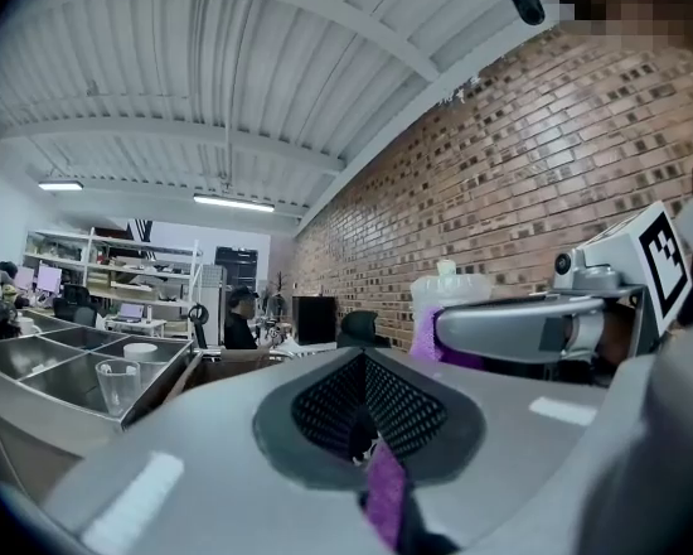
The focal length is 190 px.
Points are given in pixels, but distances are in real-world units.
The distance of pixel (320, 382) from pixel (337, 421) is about 0.030m.
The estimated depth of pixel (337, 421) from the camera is 0.089m.
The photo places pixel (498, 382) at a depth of 0.061m.
